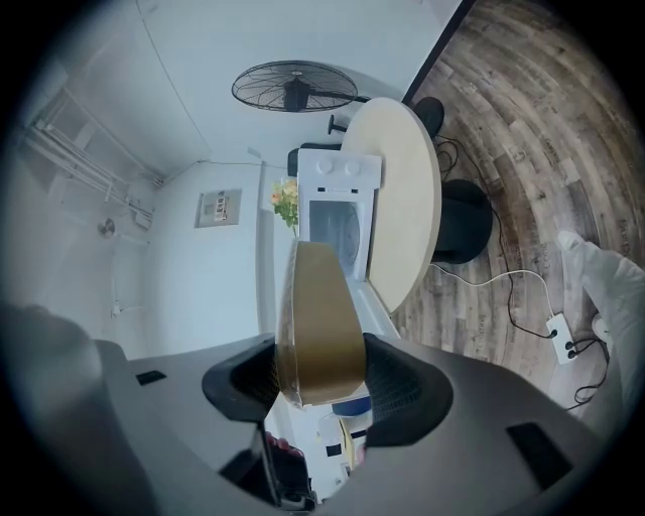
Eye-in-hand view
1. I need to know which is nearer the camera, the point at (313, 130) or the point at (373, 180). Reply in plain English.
The point at (373, 180), it seems.
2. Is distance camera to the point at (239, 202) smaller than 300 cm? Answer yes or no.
yes
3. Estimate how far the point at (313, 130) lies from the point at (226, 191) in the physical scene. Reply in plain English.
That's roughly 120 cm.
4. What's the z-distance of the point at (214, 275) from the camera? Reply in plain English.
I'd estimate 135 cm.
